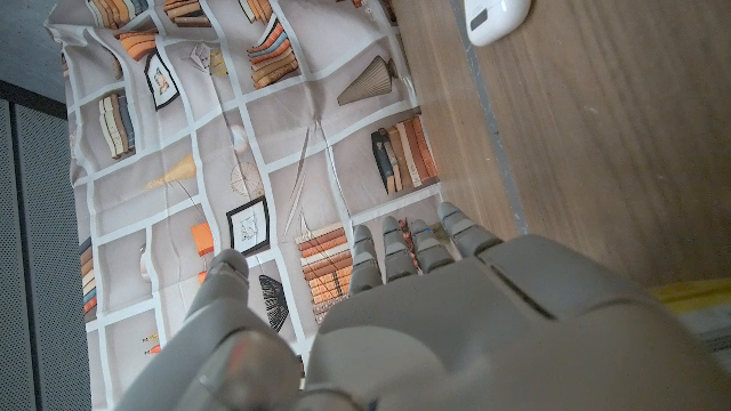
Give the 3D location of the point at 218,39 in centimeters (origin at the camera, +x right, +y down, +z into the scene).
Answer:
(-33.7, -38.0, 60.8)

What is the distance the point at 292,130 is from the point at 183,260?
35.9 centimetres

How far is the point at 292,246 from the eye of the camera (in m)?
0.523

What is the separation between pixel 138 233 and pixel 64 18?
2.042 feet

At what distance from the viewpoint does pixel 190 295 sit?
551 millimetres

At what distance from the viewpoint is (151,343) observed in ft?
1.816

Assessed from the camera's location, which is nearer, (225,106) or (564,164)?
(564,164)

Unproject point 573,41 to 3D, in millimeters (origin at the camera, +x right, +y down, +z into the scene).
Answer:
(109, -80, 129)

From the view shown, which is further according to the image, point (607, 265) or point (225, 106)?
point (225, 106)

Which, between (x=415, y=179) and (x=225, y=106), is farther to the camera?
(x=225, y=106)

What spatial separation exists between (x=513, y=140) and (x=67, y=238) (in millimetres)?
1717

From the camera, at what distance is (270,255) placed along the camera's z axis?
0.527m

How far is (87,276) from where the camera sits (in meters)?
0.598

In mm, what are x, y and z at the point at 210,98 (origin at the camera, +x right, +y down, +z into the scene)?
(-335, -234, 571)

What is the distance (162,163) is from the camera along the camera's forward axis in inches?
23.58

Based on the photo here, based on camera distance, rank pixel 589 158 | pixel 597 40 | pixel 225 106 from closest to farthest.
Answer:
pixel 597 40
pixel 589 158
pixel 225 106

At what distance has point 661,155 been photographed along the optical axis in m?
0.102

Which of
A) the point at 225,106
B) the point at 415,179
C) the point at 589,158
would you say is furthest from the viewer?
the point at 225,106

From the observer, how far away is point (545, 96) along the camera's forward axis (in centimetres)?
15.8

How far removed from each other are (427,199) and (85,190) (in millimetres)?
832

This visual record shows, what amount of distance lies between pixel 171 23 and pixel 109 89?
0.745 ft

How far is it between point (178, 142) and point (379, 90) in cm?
47.7

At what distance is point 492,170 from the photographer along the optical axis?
0.843 feet
